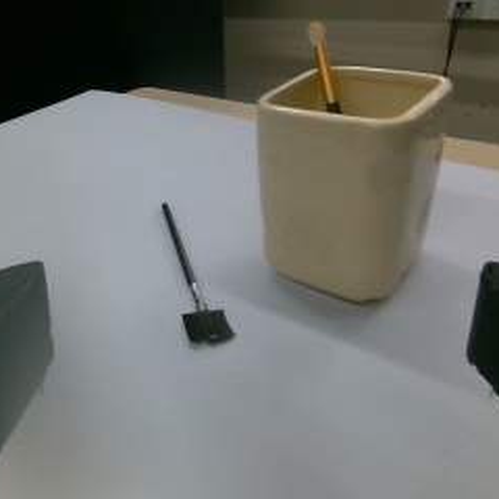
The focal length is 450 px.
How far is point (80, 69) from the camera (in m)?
1.02
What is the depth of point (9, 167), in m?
0.48
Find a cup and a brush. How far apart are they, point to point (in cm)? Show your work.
Cup: pixel (348, 165), depth ≈ 20.8 cm
Brush: pixel (317, 28), depth ≈ 26.2 cm
Difference in the image plane ≈ 9.0 cm
Depth difference = 26.2 - 20.8 = 5.4 cm
Distance = sqrt(difference in the image plane^2 + depth difference^2) = sqrt(9.0^2 + 5.4^2) = 10.5 cm
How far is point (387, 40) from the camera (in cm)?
136.6
